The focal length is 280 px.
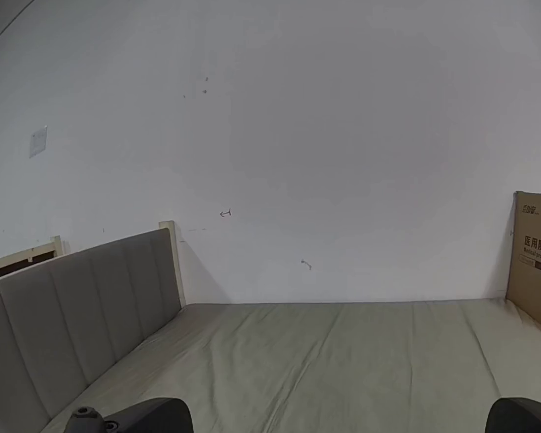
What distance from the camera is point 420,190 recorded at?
3.286 feet

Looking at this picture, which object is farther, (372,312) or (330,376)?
(372,312)

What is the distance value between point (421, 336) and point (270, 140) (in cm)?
91.5

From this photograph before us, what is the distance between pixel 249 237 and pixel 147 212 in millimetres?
524

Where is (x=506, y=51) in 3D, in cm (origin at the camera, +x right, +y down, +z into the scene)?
(98.1, -84.7, 84.1)

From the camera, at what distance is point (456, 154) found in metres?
0.955

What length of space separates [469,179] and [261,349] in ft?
3.372

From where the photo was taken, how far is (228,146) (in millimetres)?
1169

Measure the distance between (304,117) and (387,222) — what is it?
21.04 inches

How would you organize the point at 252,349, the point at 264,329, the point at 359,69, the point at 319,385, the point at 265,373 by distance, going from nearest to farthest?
the point at 319,385 → the point at 265,373 → the point at 252,349 → the point at 264,329 → the point at 359,69

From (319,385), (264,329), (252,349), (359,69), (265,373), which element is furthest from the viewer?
(359,69)

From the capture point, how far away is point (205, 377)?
637mm

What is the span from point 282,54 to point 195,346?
115.5cm

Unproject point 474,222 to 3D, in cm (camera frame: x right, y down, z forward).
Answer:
(83.2, -0.8, 94.9)

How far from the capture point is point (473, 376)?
46.6 centimetres

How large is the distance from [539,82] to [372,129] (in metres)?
0.894

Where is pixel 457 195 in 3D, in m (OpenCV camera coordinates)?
(0.741, -0.117, 0.964)

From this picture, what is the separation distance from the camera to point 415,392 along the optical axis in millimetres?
468

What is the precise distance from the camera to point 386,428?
15.14 inches

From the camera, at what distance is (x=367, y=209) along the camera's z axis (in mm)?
1055

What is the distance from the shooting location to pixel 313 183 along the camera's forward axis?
1098 millimetres

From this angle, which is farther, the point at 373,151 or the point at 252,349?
the point at 373,151

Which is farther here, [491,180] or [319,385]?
[491,180]
